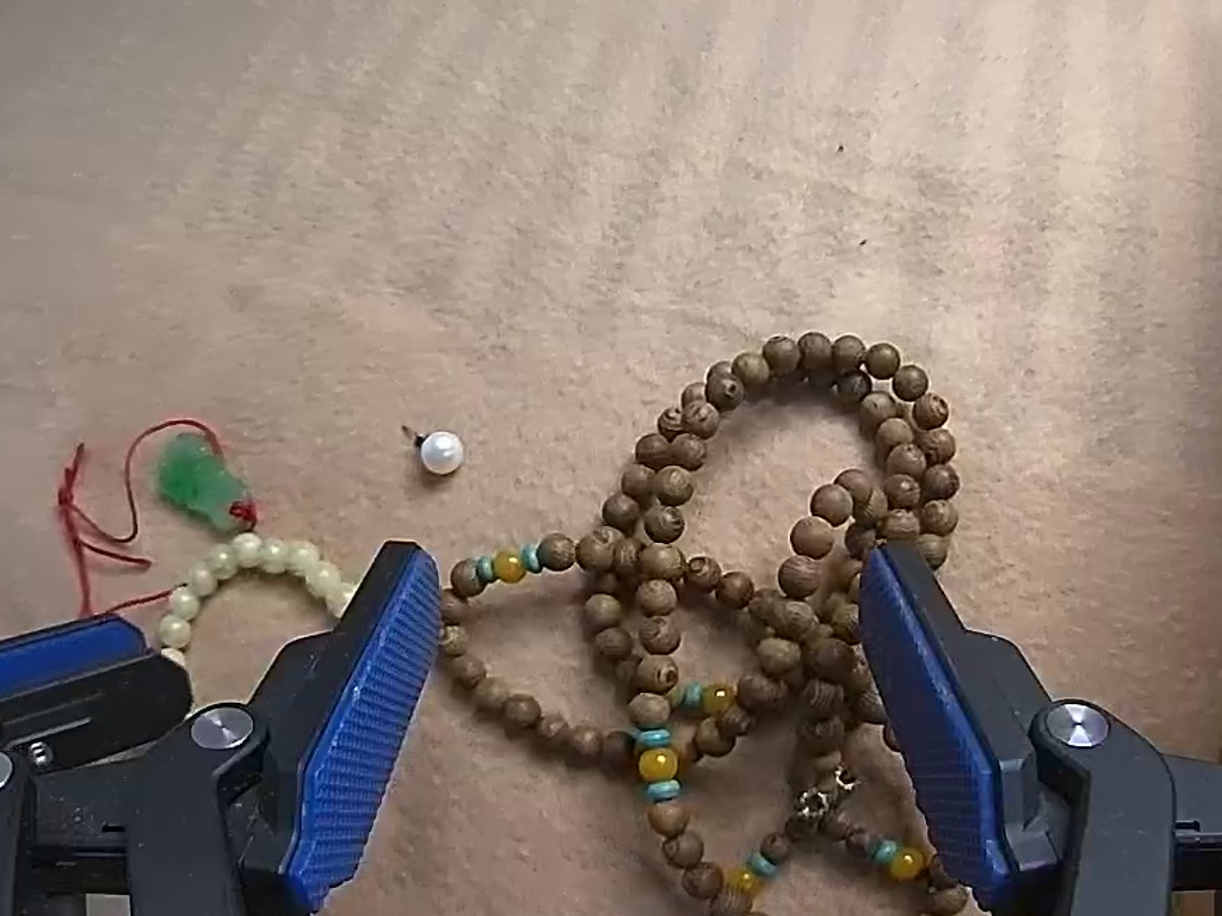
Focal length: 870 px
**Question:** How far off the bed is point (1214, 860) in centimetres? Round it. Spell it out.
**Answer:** seven centimetres

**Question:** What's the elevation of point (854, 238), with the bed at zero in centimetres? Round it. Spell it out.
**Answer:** zero centimetres

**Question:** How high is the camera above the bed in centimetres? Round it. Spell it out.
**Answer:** sixteen centimetres

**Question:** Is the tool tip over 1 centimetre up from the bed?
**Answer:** yes

